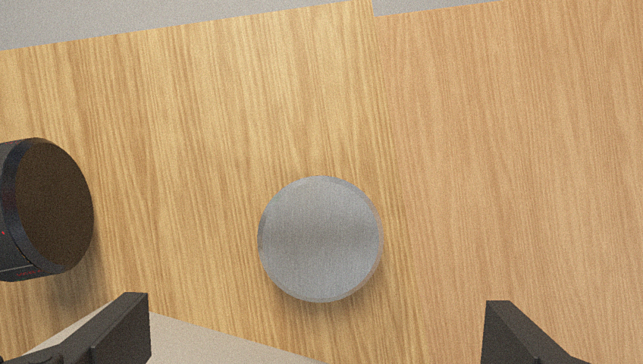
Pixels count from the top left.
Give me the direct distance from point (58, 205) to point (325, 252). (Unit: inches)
roughly 6.7 inches
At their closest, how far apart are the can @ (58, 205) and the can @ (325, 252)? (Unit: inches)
roughly 4.5 inches
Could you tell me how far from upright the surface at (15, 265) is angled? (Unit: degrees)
roughly 44 deg
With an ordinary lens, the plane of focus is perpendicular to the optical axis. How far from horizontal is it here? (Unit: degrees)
roughly 3 deg
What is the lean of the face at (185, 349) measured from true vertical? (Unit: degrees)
roughly 0 deg
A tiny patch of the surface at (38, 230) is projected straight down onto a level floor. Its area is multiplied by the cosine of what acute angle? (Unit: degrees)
roughly 90 deg
